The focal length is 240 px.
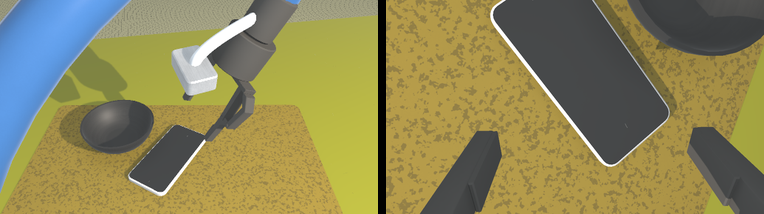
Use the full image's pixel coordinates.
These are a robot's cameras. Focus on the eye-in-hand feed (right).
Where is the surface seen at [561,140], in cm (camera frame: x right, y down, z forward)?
(-1.0, 2.6, 19.0)

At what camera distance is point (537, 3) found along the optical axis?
176 millimetres

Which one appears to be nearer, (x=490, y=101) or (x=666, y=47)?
(x=490, y=101)

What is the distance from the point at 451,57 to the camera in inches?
6.80

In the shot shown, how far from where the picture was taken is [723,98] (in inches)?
8.59

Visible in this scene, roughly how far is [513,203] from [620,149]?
0.092 meters

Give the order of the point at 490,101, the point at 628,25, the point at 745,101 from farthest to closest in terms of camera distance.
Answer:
the point at 745,101, the point at 628,25, the point at 490,101

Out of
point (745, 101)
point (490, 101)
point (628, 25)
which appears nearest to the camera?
point (490, 101)

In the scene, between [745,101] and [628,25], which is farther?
[745,101]

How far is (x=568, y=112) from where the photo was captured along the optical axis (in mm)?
182

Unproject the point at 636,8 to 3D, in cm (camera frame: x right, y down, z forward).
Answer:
(4.0, -6.4, 15.7)

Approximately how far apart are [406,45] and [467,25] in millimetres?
43

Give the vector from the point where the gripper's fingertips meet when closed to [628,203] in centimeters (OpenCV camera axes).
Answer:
(3.6, 6.6, 10.3)

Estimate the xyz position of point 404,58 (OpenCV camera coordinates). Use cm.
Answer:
(-11.8, -3.3, 16.7)

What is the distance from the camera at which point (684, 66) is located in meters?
0.210

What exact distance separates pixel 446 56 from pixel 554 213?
0.142 metres

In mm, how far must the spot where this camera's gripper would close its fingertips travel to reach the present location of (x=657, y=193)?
138

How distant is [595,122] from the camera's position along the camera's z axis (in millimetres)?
186

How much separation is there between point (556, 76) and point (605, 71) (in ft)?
0.127

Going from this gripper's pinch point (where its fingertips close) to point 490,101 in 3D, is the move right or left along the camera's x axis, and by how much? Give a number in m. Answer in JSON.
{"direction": "left", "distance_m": 0.070}

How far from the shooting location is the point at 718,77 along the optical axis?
217 millimetres

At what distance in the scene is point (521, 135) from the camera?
183 millimetres

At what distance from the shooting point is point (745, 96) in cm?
22.4

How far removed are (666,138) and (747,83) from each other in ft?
0.308

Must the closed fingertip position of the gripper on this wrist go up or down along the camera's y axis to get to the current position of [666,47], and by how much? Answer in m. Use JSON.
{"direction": "up", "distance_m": 0.065}

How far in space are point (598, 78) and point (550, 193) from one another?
9.6 cm

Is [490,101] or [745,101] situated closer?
[490,101]
